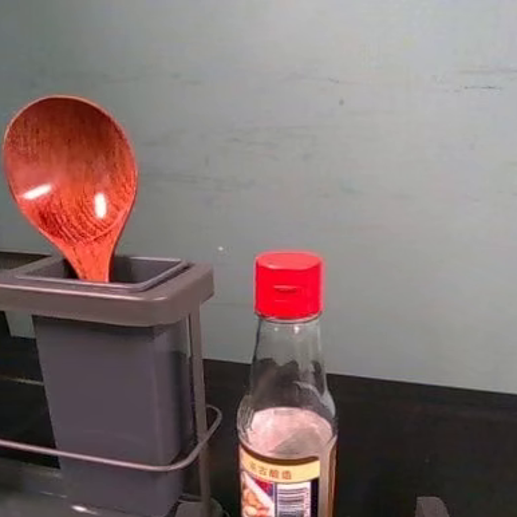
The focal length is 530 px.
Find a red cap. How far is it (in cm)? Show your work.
Position in the image: (288, 291)
Edge pixels: (256, 285), (322, 285)
Apparent span = 322 − 256 = 66 px
Real span ≈ 2.7 cm
Depth = focal length × real span ÷ apparent span = 530 × 2.7 ÷ 66 = 21.7 cm
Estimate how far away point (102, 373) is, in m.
0.23
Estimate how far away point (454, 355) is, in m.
0.79
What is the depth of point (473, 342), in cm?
77.2
